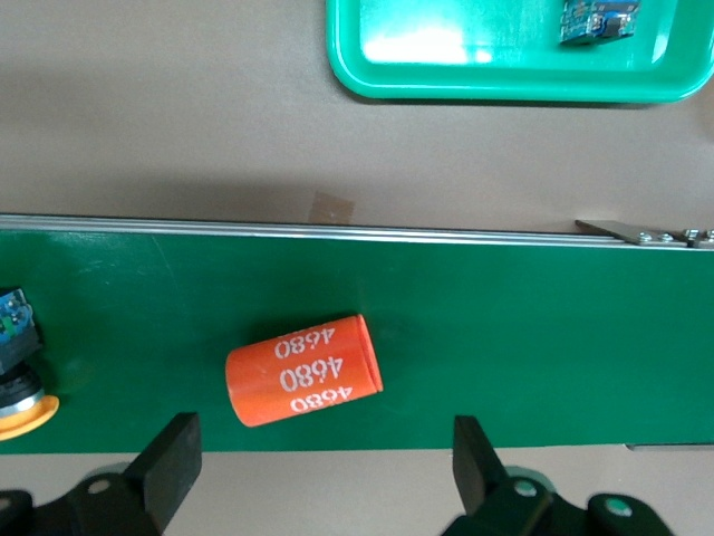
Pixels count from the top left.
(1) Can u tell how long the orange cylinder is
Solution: ~82 millimetres
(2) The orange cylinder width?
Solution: ~45 millimetres
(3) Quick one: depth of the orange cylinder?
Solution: ~232 millimetres
